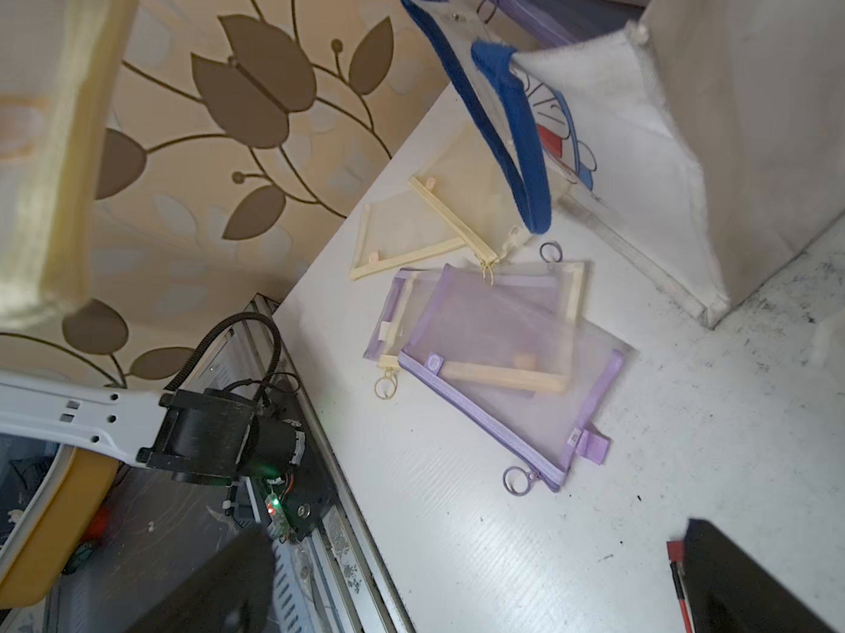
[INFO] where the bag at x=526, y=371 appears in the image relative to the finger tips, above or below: above
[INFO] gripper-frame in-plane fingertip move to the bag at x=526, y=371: right by 5.1 centimetres / down by 12.1 centimetres
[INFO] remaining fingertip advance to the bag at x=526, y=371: 25.3 centimetres
